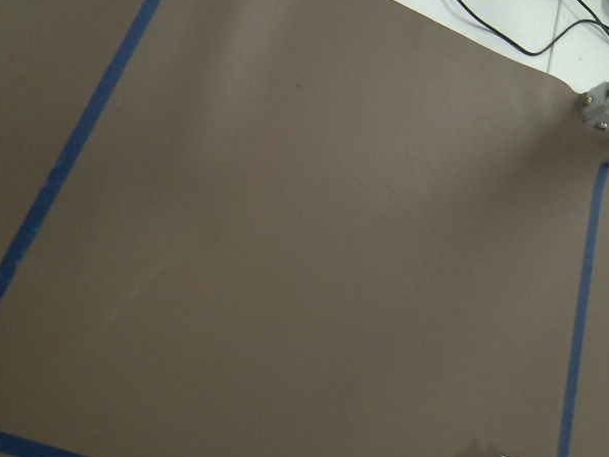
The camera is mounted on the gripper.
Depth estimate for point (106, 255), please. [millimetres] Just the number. 288
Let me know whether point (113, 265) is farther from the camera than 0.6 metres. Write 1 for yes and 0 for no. 0
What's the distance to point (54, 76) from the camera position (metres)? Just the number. 0.307
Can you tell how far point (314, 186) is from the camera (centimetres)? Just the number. 34.1
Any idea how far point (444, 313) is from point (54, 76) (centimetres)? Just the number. 31.0
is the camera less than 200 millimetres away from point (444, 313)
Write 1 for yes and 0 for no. 0
